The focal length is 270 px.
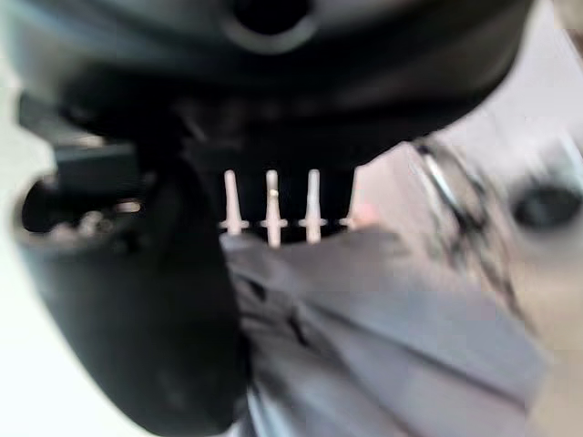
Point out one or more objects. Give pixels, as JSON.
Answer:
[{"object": "grey garment", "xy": [383, 337]}]

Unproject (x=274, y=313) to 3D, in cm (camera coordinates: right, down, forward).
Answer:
(-0.7, 3.9, 12.3)

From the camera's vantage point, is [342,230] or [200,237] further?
[342,230]

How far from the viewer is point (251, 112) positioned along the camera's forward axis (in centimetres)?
6.7

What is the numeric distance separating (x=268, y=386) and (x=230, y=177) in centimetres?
8.8

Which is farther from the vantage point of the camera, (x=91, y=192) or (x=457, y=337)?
(x=457, y=337)

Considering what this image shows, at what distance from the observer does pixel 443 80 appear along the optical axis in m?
0.063

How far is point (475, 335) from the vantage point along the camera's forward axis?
0.122m

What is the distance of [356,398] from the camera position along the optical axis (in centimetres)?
11.7

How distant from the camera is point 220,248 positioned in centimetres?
6.9

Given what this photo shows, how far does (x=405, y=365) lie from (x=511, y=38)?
120 millimetres

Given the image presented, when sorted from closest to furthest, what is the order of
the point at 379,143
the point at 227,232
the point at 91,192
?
the point at 91,192 → the point at 379,143 → the point at 227,232

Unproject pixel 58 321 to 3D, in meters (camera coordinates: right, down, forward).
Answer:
(-0.061, 0.025, 0.073)

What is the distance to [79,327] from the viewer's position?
7.3cm

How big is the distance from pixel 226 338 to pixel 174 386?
0.024 m

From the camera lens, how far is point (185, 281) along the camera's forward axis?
66mm

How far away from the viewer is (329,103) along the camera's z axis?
0.065 meters

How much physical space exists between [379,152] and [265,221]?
0.057 meters
